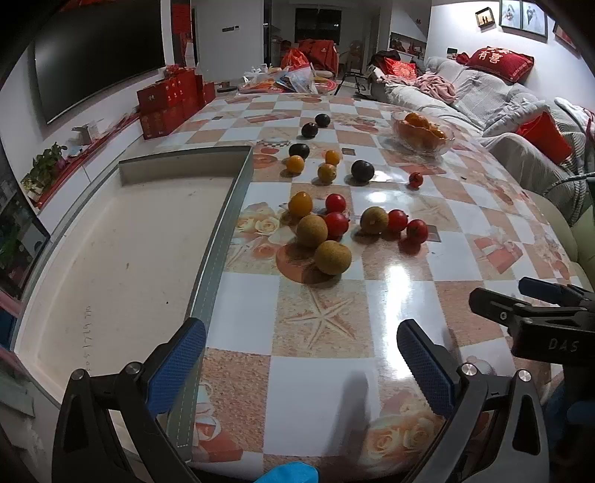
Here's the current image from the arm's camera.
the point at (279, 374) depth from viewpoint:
4.9in
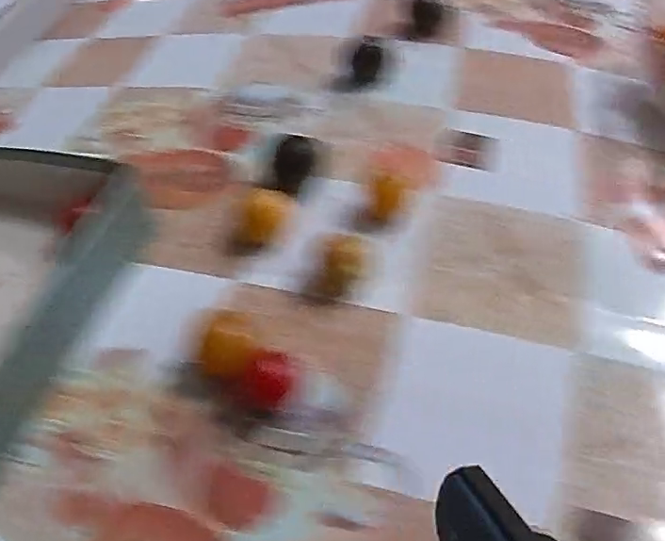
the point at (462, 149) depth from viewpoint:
10.2in
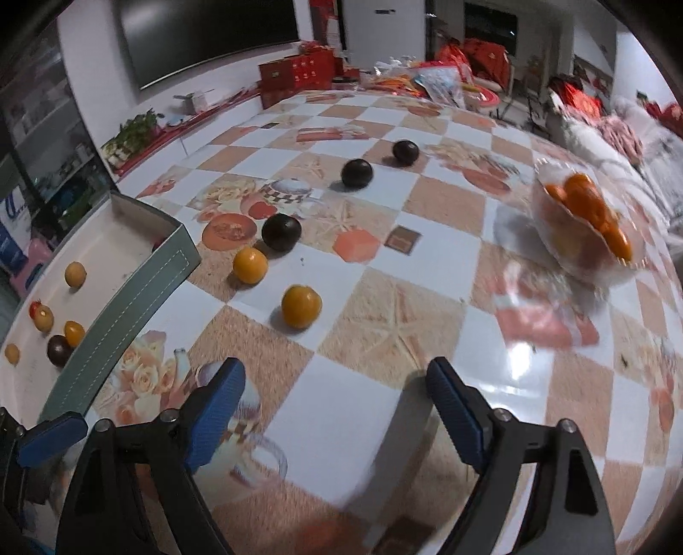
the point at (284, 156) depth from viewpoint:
10.2in
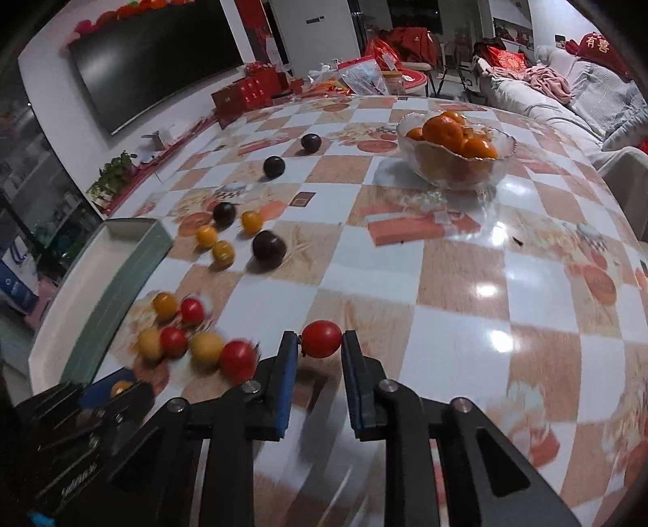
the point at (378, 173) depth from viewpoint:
9.4in
